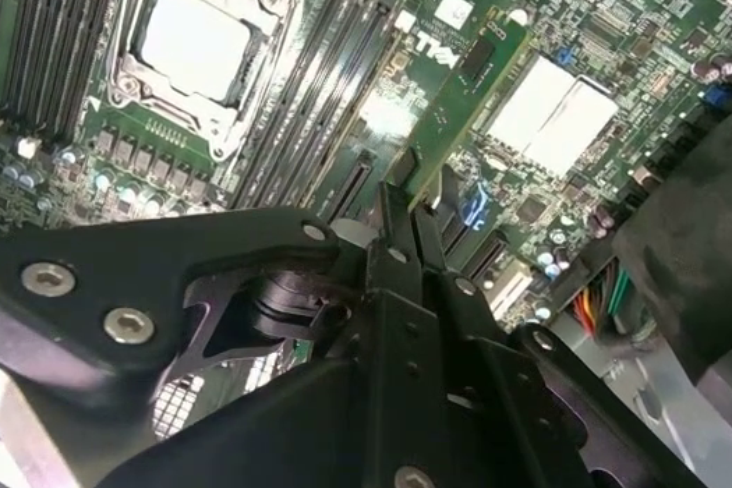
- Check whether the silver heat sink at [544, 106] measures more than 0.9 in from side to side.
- Yes.
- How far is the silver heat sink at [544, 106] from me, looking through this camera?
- 24.7 cm or so.
